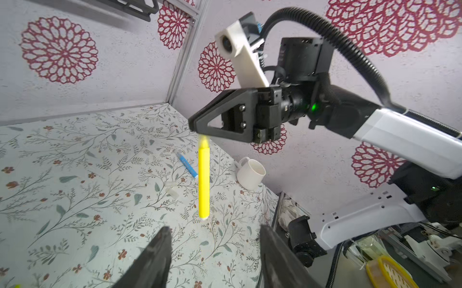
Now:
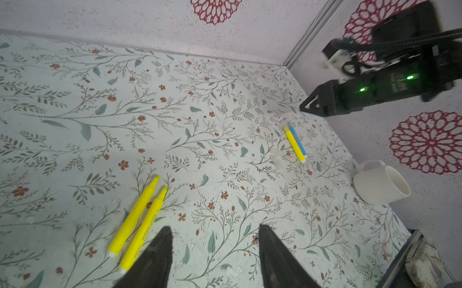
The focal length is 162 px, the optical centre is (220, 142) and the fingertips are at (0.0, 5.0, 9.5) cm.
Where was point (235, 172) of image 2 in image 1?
[132, 224]
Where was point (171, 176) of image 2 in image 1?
[42, 273]
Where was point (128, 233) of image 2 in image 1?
out of view
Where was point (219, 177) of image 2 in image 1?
[113, 238]
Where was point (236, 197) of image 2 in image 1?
[137, 248]
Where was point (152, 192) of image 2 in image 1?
out of view
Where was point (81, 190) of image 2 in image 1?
out of view
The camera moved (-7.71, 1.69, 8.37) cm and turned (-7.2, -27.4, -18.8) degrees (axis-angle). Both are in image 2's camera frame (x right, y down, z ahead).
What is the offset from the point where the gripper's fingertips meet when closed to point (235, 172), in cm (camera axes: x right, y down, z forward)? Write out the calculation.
In image 1: (132, 224)
Lens distortion: small
Without the rotation = (132, 224) rotated by (7.2, 27.4, 18.8) degrees = (203, 175)
Parallax in x = 203 - 235 = -32 px
Pixels from centre = 203 - 220 = -17 px
Depth = (focal length * move right - pixels from centre * move ahead) / parallax = (162 * (-7.71) - (-17) * 8.37) / (-32) = (-1249.02 - (-142.29)) / (-32) = -1106.73 / (-32) = 34.6 cm
Right of the camera ~ 3.4 cm
Down from the camera ~ 6.2 cm
Offset = (right, down, depth) - fingertips = (3.4, 6.2, 34.6) - (0.0, 5.0, 9.5) = (3.4, 1.2, 25.1) cm
Between the fingers? no
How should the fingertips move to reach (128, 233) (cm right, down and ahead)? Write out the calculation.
In image 1: out of view, so can't triangulate
Estimated depth ~ 23.0 cm
Right of the camera ~ -13.0 cm
Down from the camera ~ 12.2 cm
Offset = (right, down, depth) - fingertips = (-13.0, 12.2, 23.0) - (0.0, 5.0, 9.5) = (-13.0, 7.2, 13.5) cm
Between the fingers? no
